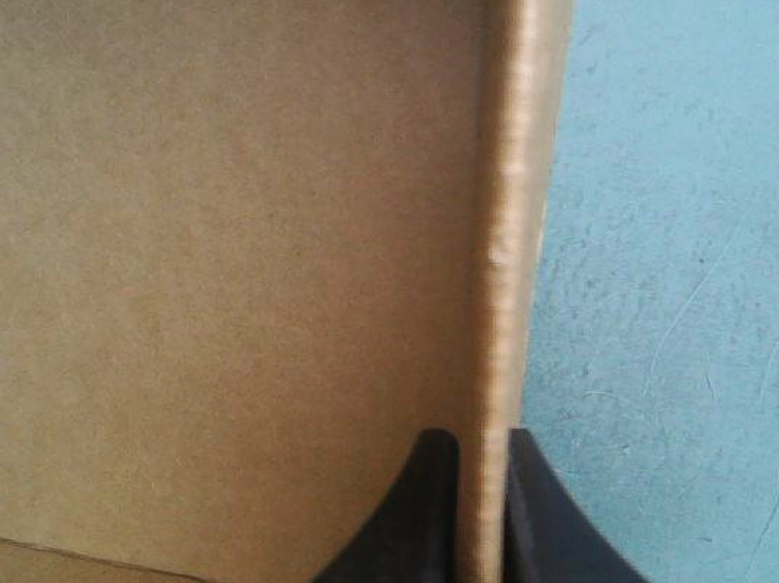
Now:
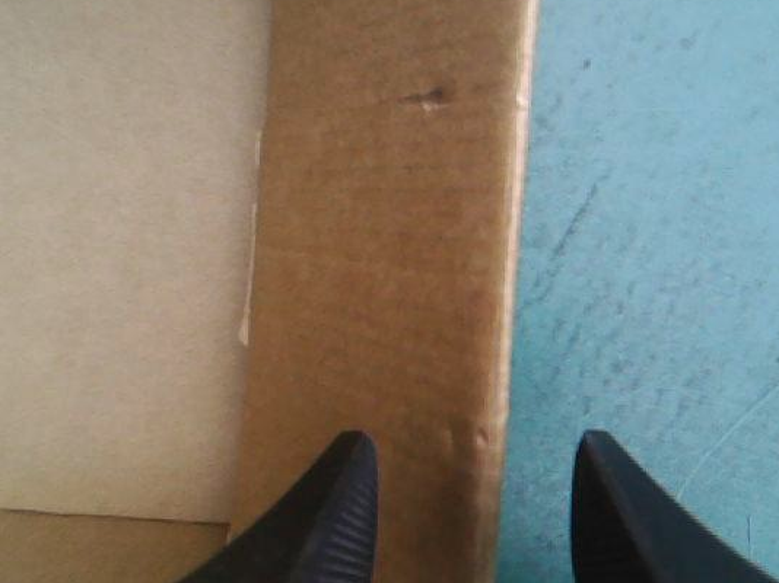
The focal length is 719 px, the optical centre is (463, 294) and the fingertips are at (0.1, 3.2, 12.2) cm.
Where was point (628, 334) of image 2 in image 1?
[592, 260]
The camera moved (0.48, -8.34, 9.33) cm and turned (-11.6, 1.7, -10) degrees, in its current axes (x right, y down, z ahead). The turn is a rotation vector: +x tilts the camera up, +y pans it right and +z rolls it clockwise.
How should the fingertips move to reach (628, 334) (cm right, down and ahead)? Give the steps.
Match in image 1: (592, 260)
Lens distortion: small
Without the rotation = (592, 260) rotated by (11.6, -1.7, 10) degrees = (590, 134)
Parallax in y = 134 - 334 = -200 px
Pixels from centre = 134 - 294 = -160 px
Depth = (focal length × move down - pixels from centre × move ahead) / parallax = (719 × (-8.34) - (-160) × 9.33) / (-200) = (-5996.46 - (-1492.8)) / (-200) = -4503.66 / (-200) = 22.5 cm
Right of the camera = (x - centre x) × depth / focal length = (628 - 463) × 22.5 / 719 = 5.2 cm
Down from the camera = (y - centre y) × depth / focal length = (334 - 294) × 22.5 / 719 = 1.3 cm
From the fingertips = (right, down, depth) - fingertips = (5.2, 1.3, 22.5) - (0.1, 3.2, 12.2) = (5.1, -1.9, 10.3) cm
Between the fingers? no
